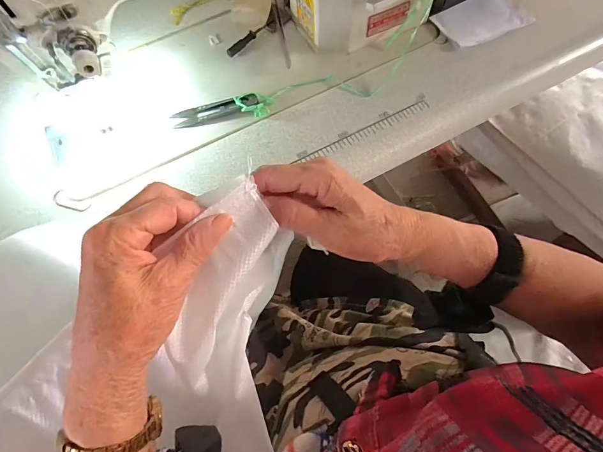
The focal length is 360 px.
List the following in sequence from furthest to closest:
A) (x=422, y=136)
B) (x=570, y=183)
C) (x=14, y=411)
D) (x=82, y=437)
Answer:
1. (x=570, y=183)
2. (x=422, y=136)
3. (x=14, y=411)
4. (x=82, y=437)

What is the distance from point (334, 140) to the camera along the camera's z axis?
378 mm

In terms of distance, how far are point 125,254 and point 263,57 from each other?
31.3cm

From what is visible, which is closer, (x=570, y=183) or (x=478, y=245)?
(x=478, y=245)

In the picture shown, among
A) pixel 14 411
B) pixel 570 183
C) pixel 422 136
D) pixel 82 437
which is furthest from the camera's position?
pixel 570 183

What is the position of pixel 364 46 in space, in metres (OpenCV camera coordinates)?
(0.074, -0.212, 0.423)

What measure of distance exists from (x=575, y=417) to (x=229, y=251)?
0.745 ft

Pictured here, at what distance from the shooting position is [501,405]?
218 millimetres

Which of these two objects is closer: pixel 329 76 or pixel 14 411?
pixel 14 411

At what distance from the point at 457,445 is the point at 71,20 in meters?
0.396

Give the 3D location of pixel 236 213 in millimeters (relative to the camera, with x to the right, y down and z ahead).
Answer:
(-43, -8, 239)

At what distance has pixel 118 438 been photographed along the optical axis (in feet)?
0.648

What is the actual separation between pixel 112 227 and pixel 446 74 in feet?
1.220

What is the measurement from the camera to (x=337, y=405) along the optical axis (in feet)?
1.058

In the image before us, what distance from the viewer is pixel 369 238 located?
0.796 ft

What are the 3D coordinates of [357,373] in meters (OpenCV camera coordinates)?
(0.055, 0.146, 0.352)

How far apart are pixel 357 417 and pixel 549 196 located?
0.463 metres

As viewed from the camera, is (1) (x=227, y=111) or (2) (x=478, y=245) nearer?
(2) (x=478, y=245)

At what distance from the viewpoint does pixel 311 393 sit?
0.365m

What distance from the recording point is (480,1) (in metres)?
0.433

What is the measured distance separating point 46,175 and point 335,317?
1.231 feet

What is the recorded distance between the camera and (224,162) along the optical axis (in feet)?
1.229

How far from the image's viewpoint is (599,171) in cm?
49.3
